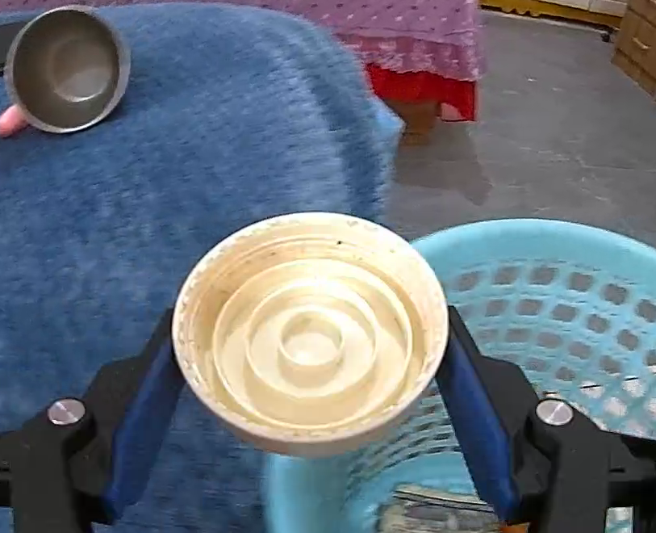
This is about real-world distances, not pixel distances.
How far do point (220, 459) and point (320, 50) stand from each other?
0.374 m

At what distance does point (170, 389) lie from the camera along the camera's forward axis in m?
0.098

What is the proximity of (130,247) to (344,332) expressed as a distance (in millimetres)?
147

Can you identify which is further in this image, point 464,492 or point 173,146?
point 464,492

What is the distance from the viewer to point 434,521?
345mm

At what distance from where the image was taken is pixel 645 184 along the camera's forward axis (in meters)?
1.176

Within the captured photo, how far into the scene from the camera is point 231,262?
11.8cm

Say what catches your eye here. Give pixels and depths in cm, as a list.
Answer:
- cream lid (310, 333): 11.0 cm

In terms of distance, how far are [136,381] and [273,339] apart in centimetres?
3.3

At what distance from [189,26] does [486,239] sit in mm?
310

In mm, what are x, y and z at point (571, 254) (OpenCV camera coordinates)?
(133, -2, 249)

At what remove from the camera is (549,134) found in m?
1.325

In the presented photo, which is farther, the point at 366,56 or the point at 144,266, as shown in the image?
the point at 366,56

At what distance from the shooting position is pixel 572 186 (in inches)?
45.12

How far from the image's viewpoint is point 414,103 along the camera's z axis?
1084mm

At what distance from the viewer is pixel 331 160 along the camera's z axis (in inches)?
13.40

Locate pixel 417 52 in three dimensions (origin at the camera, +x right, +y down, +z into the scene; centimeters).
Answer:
(19.2, -44.1, 95.8)

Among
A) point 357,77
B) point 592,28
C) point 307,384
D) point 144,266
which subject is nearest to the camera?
point 307,384
